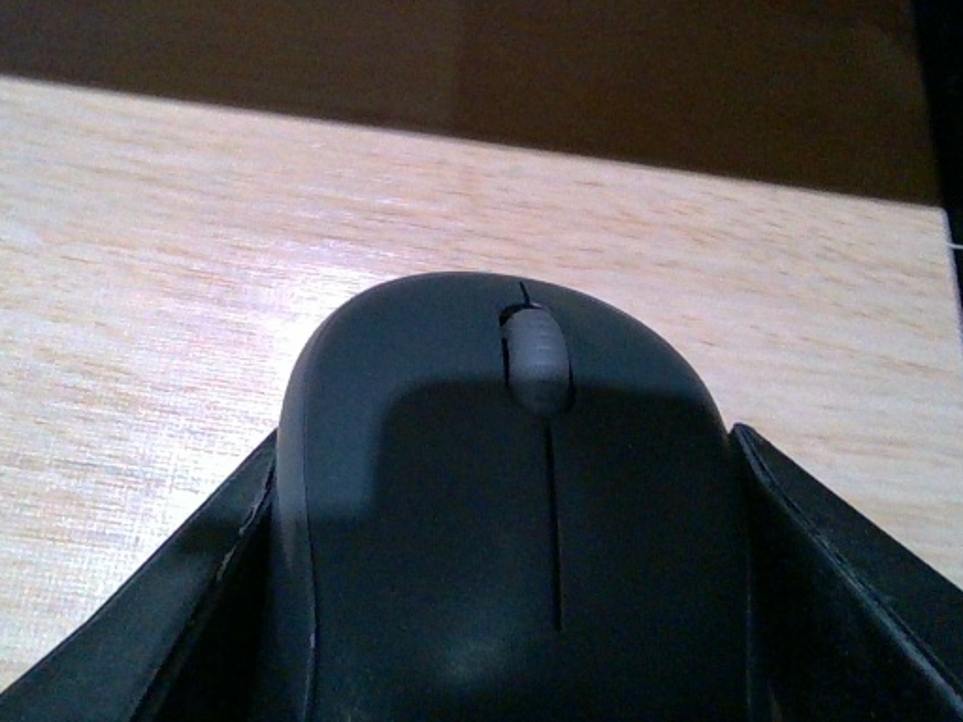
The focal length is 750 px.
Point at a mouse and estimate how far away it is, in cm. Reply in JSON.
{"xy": [509, 551], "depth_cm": 7.4}
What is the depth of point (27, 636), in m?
0.10
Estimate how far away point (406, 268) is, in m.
0.13
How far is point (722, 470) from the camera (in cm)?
8.8
